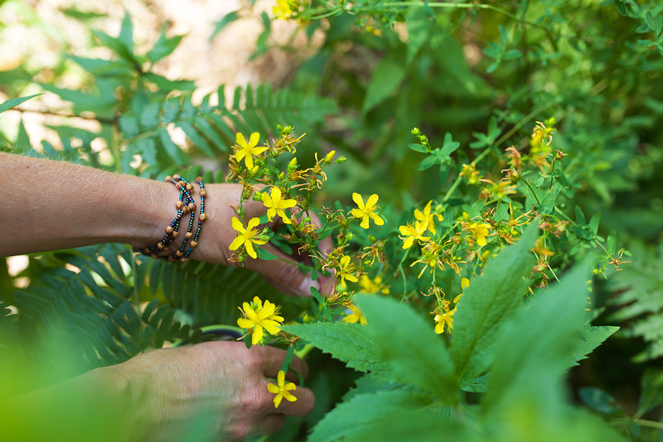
Input: Please report the distance between the lens and the broad green leaf at (490, 306). (in inches)
Output: 9.9 inches.
Input: how far is the broad green leaf at (490, 306) from the beaded bracelet at (174, 225) in real life
(in inches)
Output: 9.3 inches.
Input: Along its longest axis, how long is the beaded bracelet? (in inches)
Output: 2.8 inches.
Input: how long is the broad green leaf at (490, 306) actually, not in the image
(in inches)
Output: 3.9 inches.
Input: How far away from the viewer does the beaded bracelet sit? (in inches)
Output: 13.8 inches.
